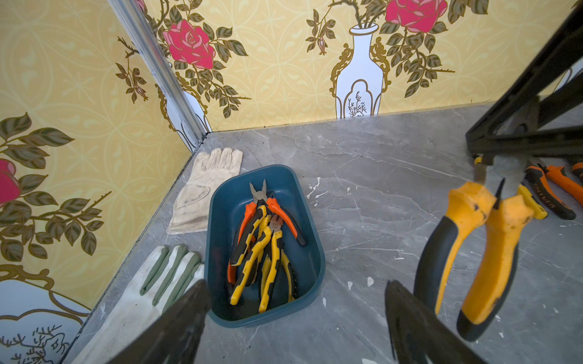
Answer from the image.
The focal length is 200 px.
From the wrist camera view, how far is the dark teal storage box at pixel (221, 202) from the fingertips in inches?
13.3

